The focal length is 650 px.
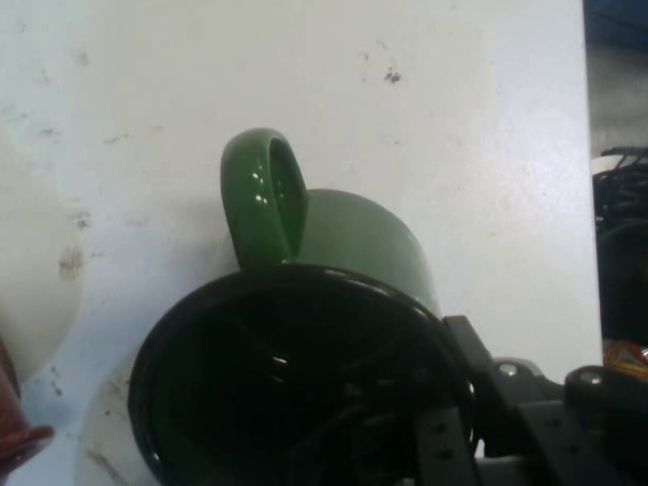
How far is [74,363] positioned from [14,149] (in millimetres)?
100

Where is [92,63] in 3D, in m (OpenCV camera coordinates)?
(-0.104, -0.081, 0.296)

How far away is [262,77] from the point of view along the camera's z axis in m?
0.30

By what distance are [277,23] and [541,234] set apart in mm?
153

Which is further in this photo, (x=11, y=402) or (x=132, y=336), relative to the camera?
(x=132, y=336)

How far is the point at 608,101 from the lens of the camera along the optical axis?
84.0cm

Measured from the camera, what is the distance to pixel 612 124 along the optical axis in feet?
2.76

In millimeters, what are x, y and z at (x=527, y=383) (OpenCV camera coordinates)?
(43, 30, 139)

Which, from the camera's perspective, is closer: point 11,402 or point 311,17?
point 11,402

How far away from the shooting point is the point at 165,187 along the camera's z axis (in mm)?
295

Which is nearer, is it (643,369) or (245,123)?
(245,123)

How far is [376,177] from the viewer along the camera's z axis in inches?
11.60

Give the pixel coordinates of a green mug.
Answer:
(334, 248)

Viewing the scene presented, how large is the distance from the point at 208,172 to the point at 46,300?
9.3 cm

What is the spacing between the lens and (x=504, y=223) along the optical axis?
29.4cm

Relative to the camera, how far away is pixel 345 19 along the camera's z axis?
0.30 metres

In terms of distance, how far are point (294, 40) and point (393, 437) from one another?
8.41 inches

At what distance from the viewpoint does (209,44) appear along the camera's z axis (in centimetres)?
29.6
